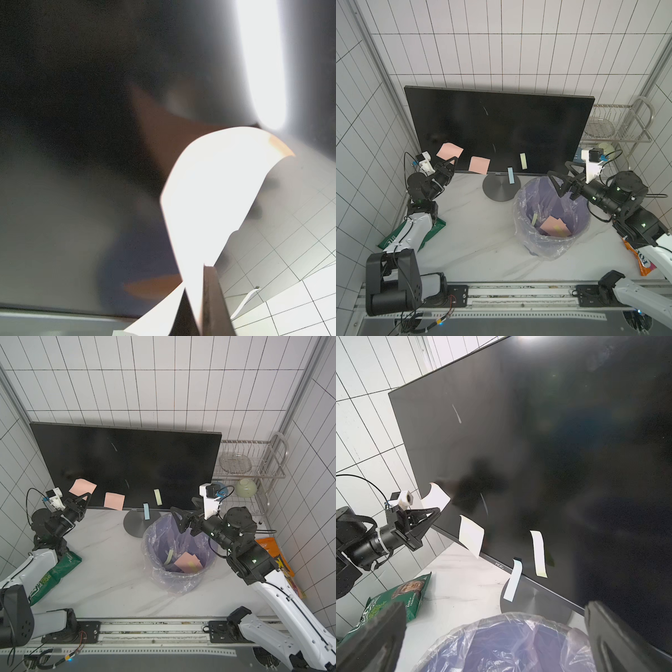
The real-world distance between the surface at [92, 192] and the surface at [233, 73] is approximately 6.3 centimetres.
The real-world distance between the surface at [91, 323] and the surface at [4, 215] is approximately 11.8 centimetres.
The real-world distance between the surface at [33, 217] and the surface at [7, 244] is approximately 1.6 centimetres.
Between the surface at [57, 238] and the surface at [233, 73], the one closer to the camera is the surface at [233, 73].
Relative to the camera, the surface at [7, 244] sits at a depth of 7.7 centimetres.
